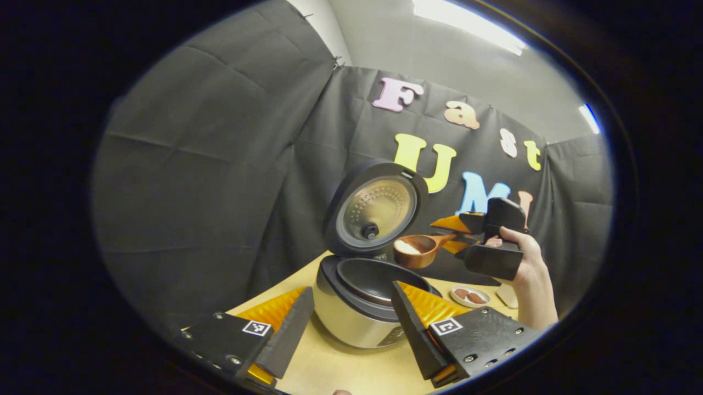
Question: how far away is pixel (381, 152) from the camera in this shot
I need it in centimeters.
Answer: 89.0 centimeters, roughly.

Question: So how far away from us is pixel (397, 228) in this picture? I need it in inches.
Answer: It's 18.5 inches away.

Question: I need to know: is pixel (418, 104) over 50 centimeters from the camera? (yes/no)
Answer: Yes.

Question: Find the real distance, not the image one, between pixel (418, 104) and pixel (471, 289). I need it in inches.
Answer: Around 49.2 inches.

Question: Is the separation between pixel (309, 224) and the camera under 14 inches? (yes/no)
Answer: No.

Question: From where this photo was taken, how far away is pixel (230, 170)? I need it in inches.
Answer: I'd estimate 21.2 inches.

